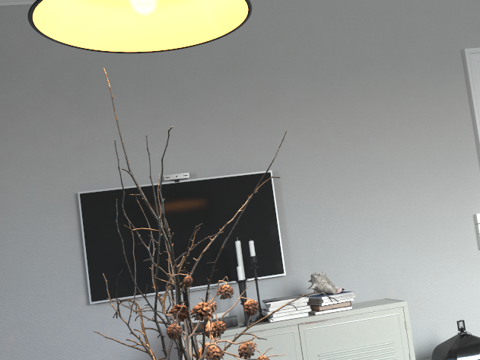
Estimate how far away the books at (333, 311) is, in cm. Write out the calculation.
Edges: (309, 313), (352, 308)
Physical size ≈ 22.9 cm
Size in the image = √((352 − 309)² + (313 − 308)²) = 43 px
Focal length ≈ 670 px
Distance = focal length × physical size / size in the image = 670 × 22.9 / 43 = 356.8 cm
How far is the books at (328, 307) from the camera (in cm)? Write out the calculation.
Edges: (311, 309), (351, 304)
Physical size ≈ 21.2 cm
Size in the image = √((351 − 311)² + (309 − 304)²) = 40 px
Distance = focal length × physical size / size in the image = 670 × 21.2 / 40 = 355.1 cm
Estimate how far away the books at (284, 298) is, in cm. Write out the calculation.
Edges: (263, 299), (308, 300)
Physical size ≈ 23.1 cm
Size in the image = √((308 − 263)² + (300 − 299)²) = 45 px
Distance = focal length × physical size / size in the image = 670 × 23.1 / 45 = 343.9 cm
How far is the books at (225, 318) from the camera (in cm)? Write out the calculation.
Edges: (192, 325), (238, 319)
Physical size ≈ 23.8 cm
Size in the image = √((238 − 192)² + (325 − 319)²) = 46 px
Distance = focal length × physical size / size in the image = 670 × 23.8 / 46 = 346.7 cm
